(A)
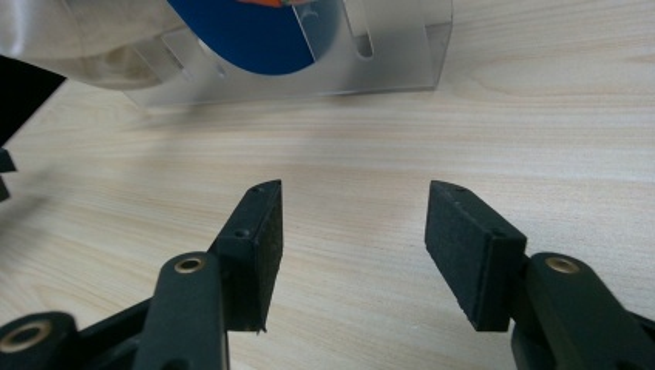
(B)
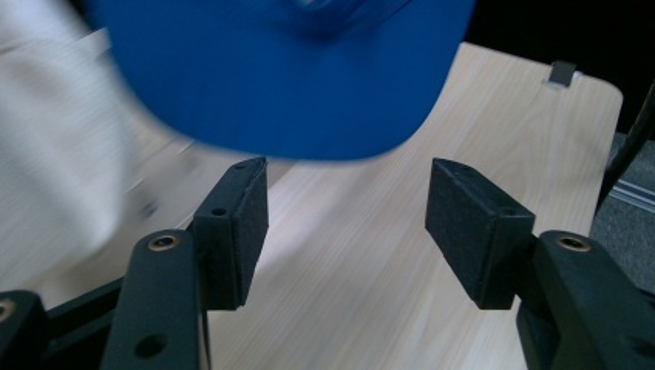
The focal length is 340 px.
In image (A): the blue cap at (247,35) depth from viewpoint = 19.4 cm
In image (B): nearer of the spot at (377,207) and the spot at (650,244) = the spot at (377,207)
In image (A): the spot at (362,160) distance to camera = 18.9 cm
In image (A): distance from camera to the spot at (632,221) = 12.2 cm
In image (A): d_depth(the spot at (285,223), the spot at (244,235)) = 11.2 cm
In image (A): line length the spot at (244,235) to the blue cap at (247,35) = 15.7 cm
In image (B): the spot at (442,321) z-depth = 20.0 cm
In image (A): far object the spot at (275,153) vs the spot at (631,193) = the spot at (275,153)
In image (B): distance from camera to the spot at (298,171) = 28.0 cm
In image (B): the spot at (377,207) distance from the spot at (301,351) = 11.4 cm
